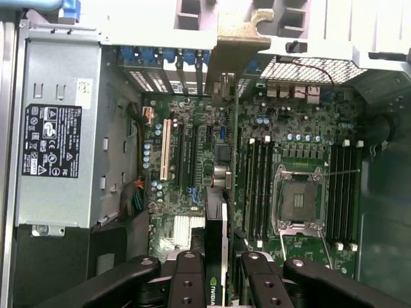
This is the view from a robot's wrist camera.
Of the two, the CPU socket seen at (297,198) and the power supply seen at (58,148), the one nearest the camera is the power supply.
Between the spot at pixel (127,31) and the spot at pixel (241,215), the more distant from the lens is the spot at pixel (241,215).
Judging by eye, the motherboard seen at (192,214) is 366 millimeters from the camera.
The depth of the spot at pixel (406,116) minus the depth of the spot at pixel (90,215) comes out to 69 millimeters.
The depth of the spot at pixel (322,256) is 368 millimeters.
